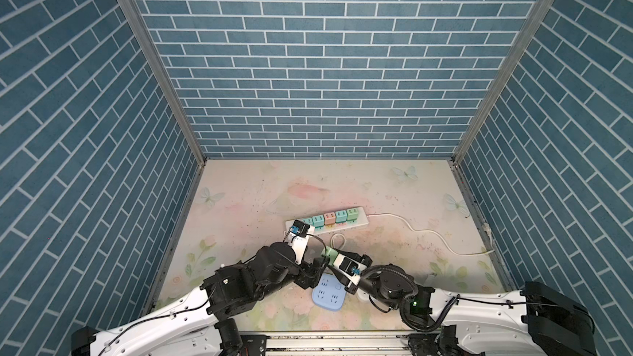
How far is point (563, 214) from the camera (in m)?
0.730
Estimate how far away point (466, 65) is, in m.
0.937
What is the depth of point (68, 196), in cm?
59.4
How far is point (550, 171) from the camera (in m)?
0.766
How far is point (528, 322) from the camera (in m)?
0.443
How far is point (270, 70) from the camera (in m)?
0.947
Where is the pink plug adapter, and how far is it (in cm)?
(329, 218), 95.0 cm
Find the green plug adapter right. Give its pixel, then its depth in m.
(352, 214), 0.966 m
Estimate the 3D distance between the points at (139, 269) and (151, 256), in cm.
7.1
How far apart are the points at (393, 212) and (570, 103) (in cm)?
60.8
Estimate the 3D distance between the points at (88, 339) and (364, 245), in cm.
75.5
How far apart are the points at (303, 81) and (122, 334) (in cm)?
86.2
